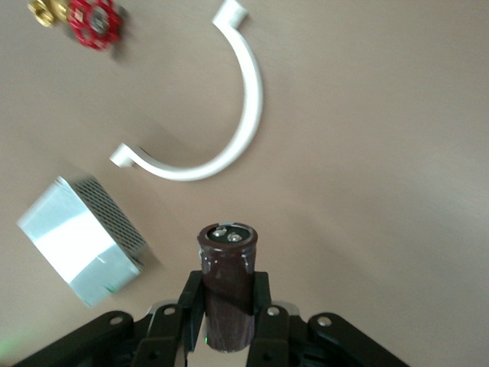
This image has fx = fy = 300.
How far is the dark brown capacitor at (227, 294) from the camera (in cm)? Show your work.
Real span ≈ 6.5 cm
Endpoints: (227, 222), (227, 352)
Span in the image = 352 − 222 = 130 px
Depth = focal length × real span ÷ span in the image = 300 × 6.5 ÷ 130 = 15.0 cm
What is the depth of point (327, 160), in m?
0.284
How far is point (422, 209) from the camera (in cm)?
27.6
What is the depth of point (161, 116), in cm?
31.1
